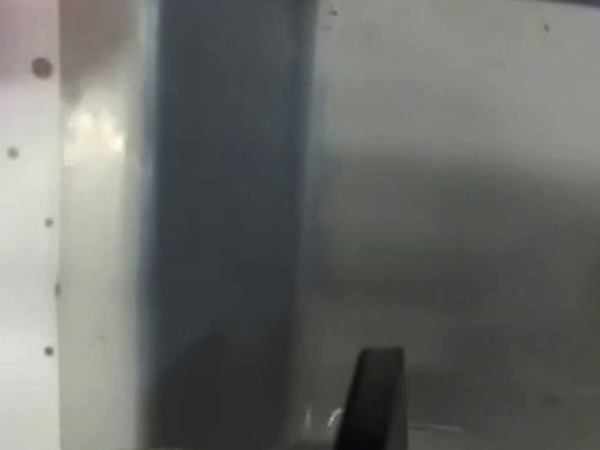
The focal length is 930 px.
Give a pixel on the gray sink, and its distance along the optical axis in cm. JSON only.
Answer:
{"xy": [227, 147], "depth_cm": 17.9}

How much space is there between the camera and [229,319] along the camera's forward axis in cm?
19.2

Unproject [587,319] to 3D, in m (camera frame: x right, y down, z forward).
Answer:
(0.065, 0.021, 0.205)

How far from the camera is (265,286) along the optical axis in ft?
0.68

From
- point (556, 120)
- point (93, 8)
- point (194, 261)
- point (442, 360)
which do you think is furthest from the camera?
point (442, 360)

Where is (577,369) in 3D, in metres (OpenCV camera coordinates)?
(0.064, 0.033, 0.208)

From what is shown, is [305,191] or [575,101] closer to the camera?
[575,101]

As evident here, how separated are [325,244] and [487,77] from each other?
5.3cm

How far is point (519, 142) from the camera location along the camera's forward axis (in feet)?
0.65

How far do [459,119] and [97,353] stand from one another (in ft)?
0.29

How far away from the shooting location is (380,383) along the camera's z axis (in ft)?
0.46

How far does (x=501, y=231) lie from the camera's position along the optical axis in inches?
8.08

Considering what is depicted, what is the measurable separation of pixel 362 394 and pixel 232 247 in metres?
0.06

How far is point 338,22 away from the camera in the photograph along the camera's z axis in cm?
20.4

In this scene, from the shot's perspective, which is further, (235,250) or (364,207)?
(364,207)

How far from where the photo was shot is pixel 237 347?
0.645 ft

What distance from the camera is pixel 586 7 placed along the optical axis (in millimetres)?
189

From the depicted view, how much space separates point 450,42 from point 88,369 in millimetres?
97
